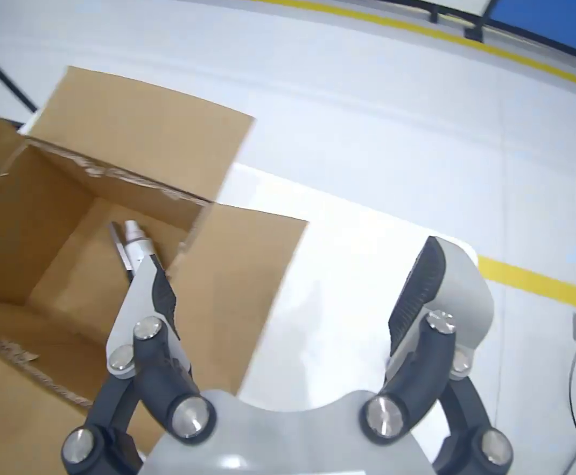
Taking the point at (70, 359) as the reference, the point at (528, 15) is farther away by 1054 mm.
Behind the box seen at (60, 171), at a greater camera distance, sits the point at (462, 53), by 1183 mm.
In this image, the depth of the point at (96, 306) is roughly 421 mm.
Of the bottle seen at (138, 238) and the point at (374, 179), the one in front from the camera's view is the bottle seen at (138, 238).
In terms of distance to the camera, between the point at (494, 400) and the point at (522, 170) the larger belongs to the point at (522, 170).
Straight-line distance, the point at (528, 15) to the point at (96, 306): 2588 mm.
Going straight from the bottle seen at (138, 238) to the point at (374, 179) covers 1070 mm.
